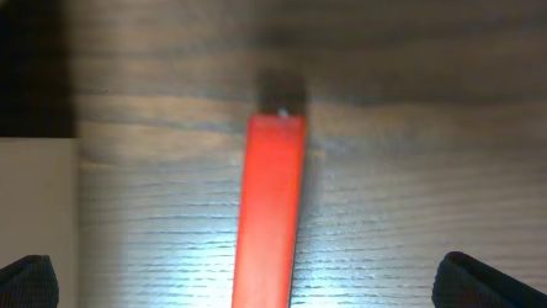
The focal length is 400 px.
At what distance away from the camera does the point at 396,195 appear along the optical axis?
175mm

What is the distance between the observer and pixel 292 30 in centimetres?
17.6

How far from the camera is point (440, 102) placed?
170mm

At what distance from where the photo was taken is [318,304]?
7.16 inches

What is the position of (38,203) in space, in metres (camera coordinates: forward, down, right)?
(0.164, 0.021, -0.100)

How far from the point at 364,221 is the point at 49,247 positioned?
13.9 centimetres

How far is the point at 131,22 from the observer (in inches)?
7.31

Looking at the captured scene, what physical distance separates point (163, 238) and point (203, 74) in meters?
0.080

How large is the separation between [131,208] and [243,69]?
0.086 m

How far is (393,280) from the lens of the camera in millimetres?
177

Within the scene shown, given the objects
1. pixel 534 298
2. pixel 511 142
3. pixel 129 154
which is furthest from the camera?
pixel 129 154

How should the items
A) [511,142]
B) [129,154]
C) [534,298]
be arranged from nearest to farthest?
[534,298] → [511,142] → [129,154]

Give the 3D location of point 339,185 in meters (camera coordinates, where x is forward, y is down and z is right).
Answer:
(0.178, 0.013, 0.028)

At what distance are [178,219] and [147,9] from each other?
4.00 inches

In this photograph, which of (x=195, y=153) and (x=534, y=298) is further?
(x=195, y=153)

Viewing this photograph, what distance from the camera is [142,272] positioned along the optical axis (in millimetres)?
192

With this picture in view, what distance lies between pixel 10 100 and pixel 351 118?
0.566ft

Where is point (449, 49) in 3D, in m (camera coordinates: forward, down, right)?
(0.169, -0.043, 0.072)

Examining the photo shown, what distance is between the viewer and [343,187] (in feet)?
0.582

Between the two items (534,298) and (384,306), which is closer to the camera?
(534,298)

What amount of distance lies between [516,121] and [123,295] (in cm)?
19.2

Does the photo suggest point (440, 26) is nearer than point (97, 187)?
Yes

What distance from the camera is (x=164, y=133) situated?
0.186m
